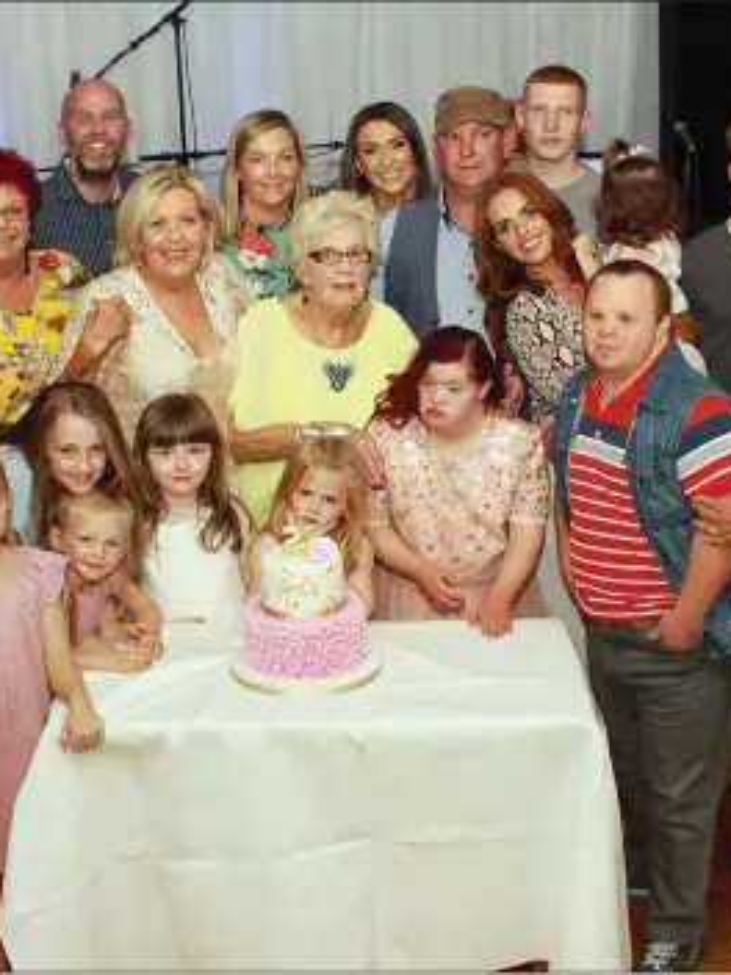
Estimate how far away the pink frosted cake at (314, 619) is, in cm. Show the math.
Edge pixels: (303, 527), (303, 694)
True span ≈ 27.0 cm
Apparent span = 694 - 527 = 167 px
Focal length ≈ 1460 px
Distance = focal length * true span / apparent span = 1460 * 27.0 / 167 = 236.0 cm
